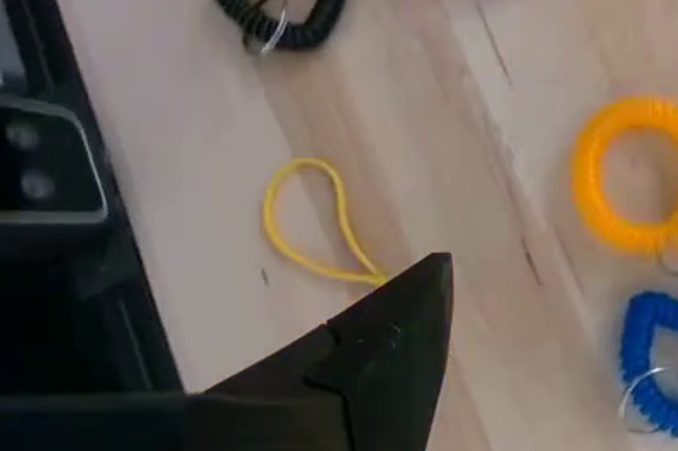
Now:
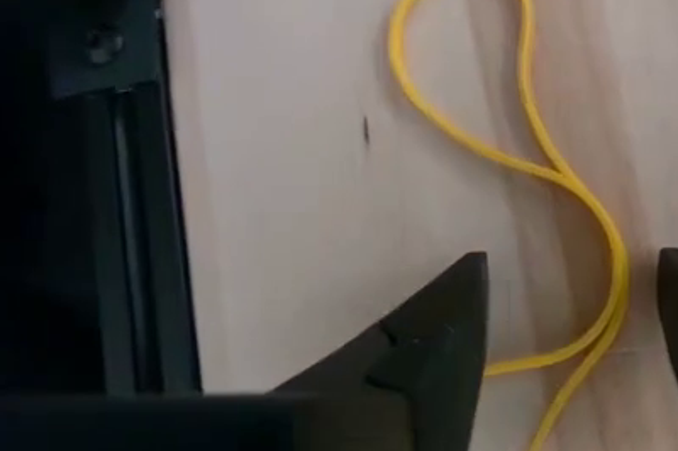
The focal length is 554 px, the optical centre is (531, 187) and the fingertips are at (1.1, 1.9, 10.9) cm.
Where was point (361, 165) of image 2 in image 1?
[264, 294]
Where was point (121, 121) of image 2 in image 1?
[121, 300]
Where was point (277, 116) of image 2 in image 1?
[210, 277]
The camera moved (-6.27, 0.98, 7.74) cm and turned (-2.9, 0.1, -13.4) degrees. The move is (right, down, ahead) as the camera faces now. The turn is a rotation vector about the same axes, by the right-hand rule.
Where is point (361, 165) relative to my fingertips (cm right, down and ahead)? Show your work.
Match in image 1: (264, 294)
Lens distortion: small
Corrected for the turn = (264, 294) rotated by (2.9, -0.1, 13.4) degrees = (250, 201)
Disparity in x = 250 - 361 = -111 px
Pixels from centre = 250 - 531 = -281 px
Depth = (focal length · move right - pixels from centre · move ahead) / disparity = (554 · (-6.27) - (-281) · 7.74) / (-111) = (-3473.58 - (-2174.94)) / (-111) = -1298.64 / (-111) = 11.7 cm
Right of the camera = (x - centre x) · depth / focal length = (361 - 531) · 11.7 / 554 = -3.6 cm
Down from the camera = (y - centre y) · depth / focal length = (165 - 187) · 11.7 / 554 = -0.5 cm
From the fingertips = (right, down, depth) - fingertips = (-3.6, -0.5, 11.7) - (1.1, 1.9, 10.9) = (-4.7, -2.4, 0.8) cm
Between the fingers? no
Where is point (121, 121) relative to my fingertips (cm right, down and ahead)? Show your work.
Match in image 1: (121, 300)
Lens distortion: small
Corrected for the turn = (121, 300) rotated by (2.9, -0.1, 13.4) degrees = (110, 174)
Disparity in y = 174 - 121 = 53 px
Pixels from centre = 174 - 187 = -13 px
Depth = (focal length · move down - pixels from centre · move ahead) / disparity = (554 · 0.98 - (-13) · 7.74) / 53 = (542.92 - (-100.62)) / 53 = 643.54 / 53 = 12.1 cm
Right of the camera ≈ -9.1 cm
Down from the camera ≈ -1.5 cm
From the fingertips = (right, down, depth) - fingertips = (-9.1, -1.5, 12.1) - (1.1, 1.9, 10.9) = (-10.2, -3.4, 1.2) cm
Between the fingers? no
